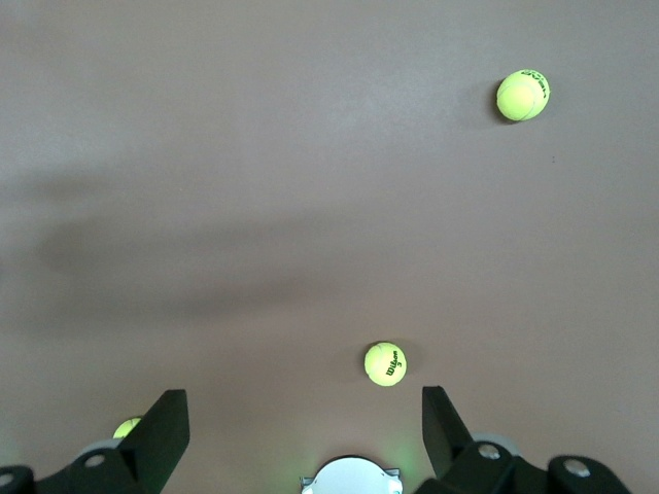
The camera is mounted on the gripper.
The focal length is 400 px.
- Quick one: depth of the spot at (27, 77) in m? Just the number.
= 0.587
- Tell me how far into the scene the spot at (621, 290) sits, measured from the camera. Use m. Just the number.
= 0.650
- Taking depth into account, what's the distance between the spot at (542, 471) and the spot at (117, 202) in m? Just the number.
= 0.671
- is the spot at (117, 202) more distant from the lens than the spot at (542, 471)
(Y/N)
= Y
